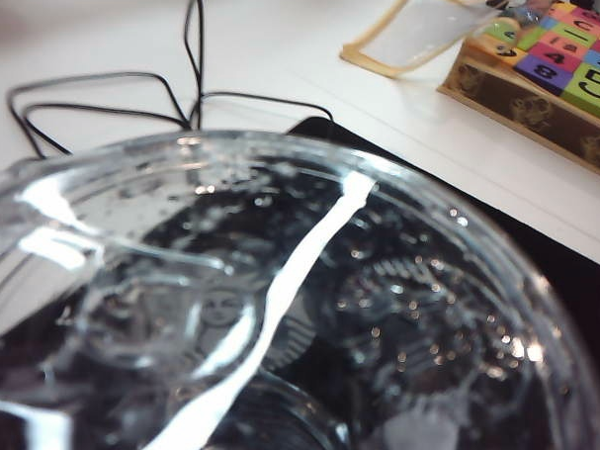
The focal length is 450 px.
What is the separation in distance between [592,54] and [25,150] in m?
0.55

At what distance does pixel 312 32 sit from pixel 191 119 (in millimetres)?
235

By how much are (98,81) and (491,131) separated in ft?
1.19

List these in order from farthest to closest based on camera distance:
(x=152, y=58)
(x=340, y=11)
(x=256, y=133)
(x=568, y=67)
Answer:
(x=340, y=11), (x=568, y=67), (x=152, y=58), (x=256, y=133)

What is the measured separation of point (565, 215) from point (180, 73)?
1.160ft

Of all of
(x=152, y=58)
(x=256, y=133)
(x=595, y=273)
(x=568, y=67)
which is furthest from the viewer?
(x=568, y=67)

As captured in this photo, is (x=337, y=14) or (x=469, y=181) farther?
(x=337, y=14)

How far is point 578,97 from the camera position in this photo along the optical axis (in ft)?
1.34

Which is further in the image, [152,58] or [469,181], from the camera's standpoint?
[152,58]

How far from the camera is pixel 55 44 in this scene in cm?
39.9

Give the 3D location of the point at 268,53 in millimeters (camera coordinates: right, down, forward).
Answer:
(-32, -176, 465)

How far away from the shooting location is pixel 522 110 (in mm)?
442

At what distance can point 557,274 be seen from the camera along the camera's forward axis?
1.043 feet

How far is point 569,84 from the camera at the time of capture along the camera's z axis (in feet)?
1.39

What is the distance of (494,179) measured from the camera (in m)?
0.39

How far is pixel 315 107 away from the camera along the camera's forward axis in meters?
0.41

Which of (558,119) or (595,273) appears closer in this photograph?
(595,273)

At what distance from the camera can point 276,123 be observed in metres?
0.38

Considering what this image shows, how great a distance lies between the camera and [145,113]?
0.35m

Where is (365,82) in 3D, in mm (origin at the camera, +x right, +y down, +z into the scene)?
(67, -147, 465)

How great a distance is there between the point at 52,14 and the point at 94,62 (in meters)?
0.10

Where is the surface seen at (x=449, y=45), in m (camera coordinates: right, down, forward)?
(0.187, -0.225, 0.566)

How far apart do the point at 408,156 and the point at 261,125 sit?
0.423ft
